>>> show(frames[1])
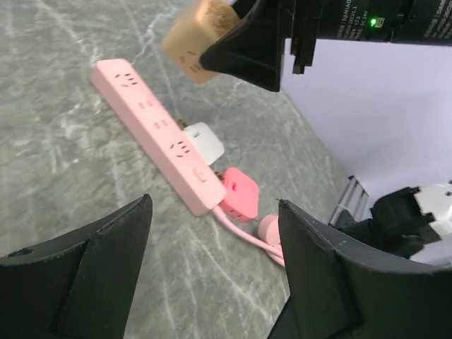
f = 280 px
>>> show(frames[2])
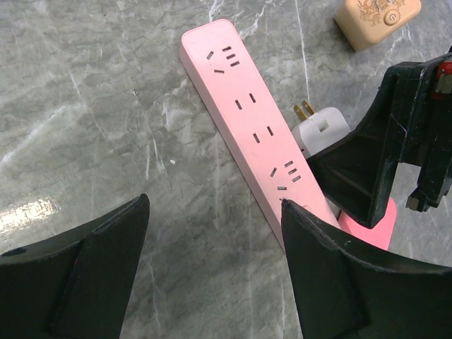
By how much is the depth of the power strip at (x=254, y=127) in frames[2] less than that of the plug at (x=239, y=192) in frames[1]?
0.150 meters
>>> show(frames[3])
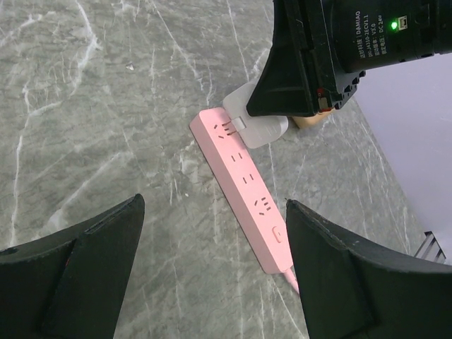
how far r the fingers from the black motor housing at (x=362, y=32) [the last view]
Roughly 0.146 meters
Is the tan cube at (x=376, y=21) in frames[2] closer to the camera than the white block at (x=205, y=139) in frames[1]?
Yes
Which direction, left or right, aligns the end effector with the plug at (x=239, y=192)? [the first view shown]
Right
